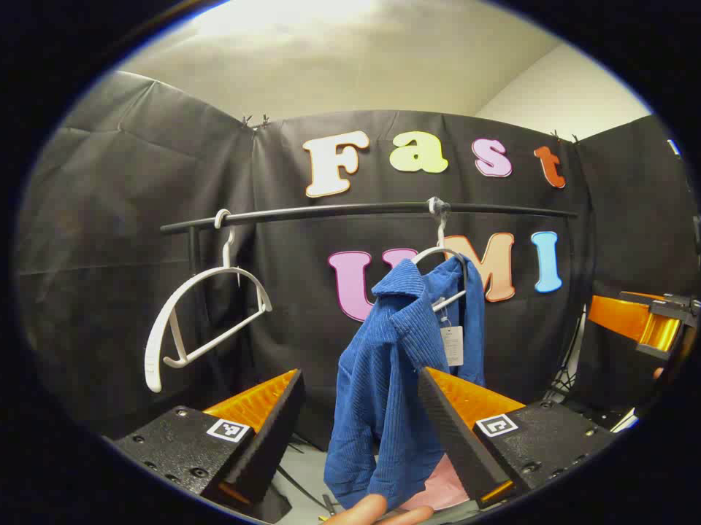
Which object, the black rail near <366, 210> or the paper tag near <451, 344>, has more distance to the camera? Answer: paper tag
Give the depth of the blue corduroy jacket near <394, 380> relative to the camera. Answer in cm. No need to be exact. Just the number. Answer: 19
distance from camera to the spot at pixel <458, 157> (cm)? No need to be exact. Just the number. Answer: 81
